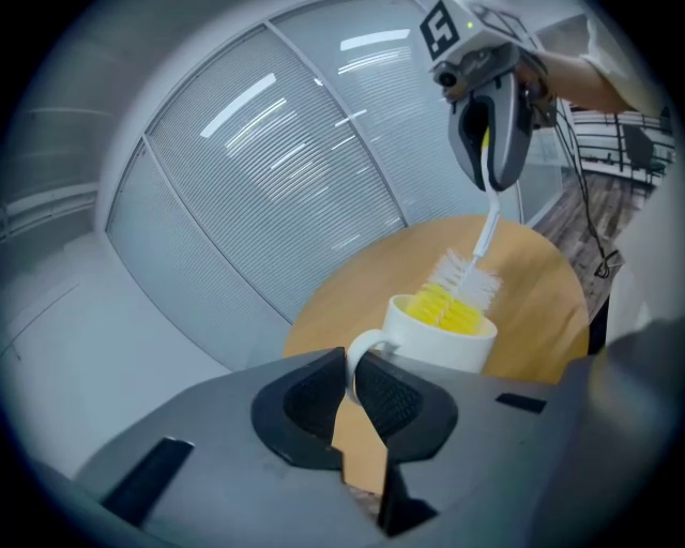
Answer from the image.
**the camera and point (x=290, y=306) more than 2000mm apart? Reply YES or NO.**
NO

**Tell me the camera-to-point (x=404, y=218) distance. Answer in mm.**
909

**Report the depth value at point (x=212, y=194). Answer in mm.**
721

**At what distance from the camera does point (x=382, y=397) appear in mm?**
73

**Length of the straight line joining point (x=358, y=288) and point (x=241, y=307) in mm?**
917

